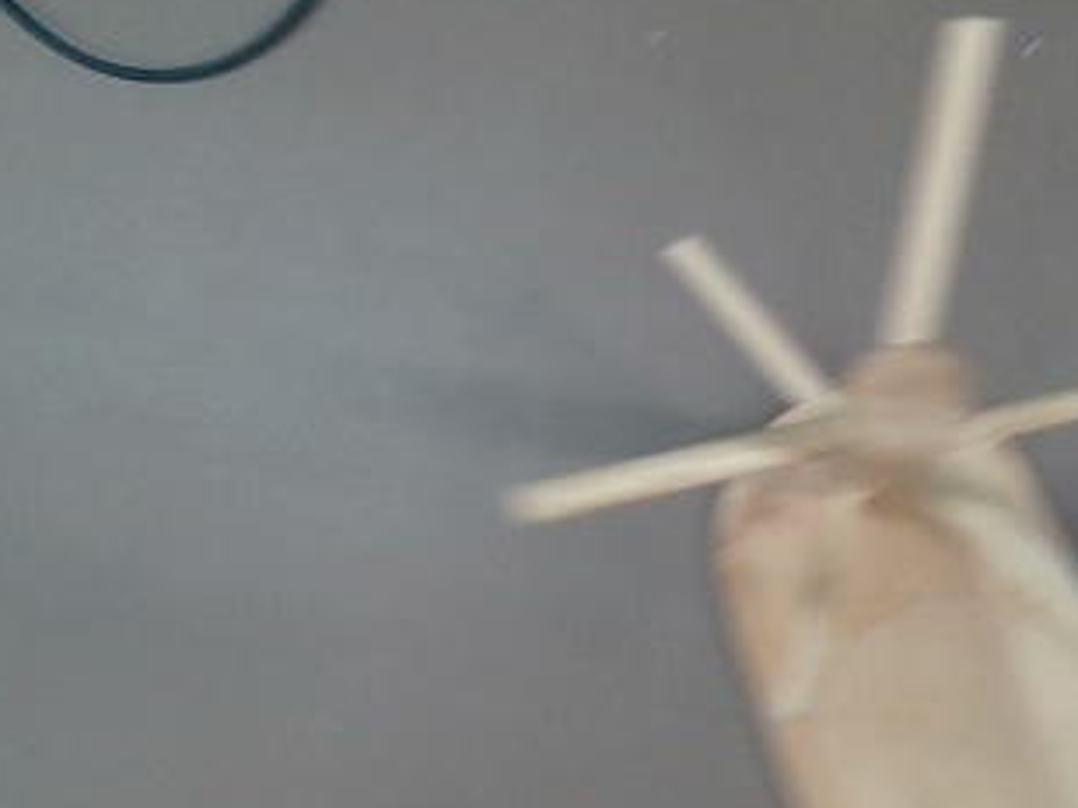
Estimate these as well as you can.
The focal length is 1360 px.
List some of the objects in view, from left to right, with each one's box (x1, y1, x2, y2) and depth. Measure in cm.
1. wooden stick: [504, 420, 840, 521], 31.9 cm
2. wooden stick: [766, 504, 872, 721], 55.4 cm

